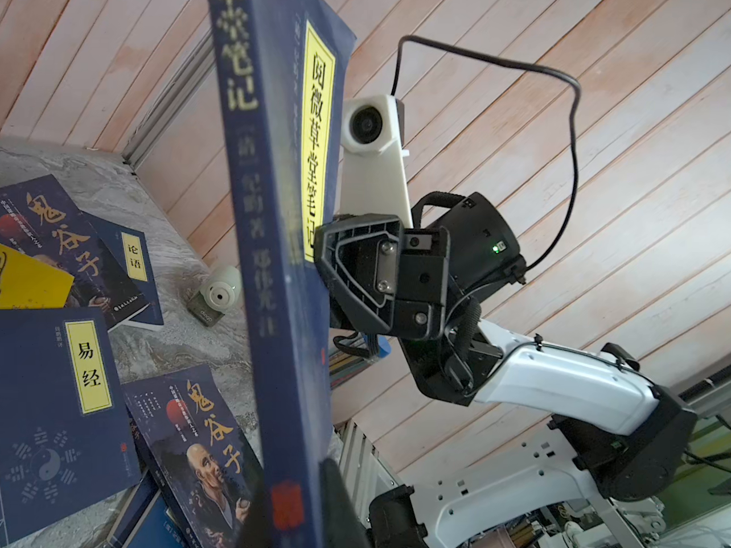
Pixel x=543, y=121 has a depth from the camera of 70.3 centimeters.
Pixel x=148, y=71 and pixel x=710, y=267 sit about 100.0 centimeters from each other.
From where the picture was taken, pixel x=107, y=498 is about 33.1 centimeters away.
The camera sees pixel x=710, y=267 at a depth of 72.7 centimeters.
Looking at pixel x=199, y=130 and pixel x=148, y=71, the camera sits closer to pixel x=148, y=71.
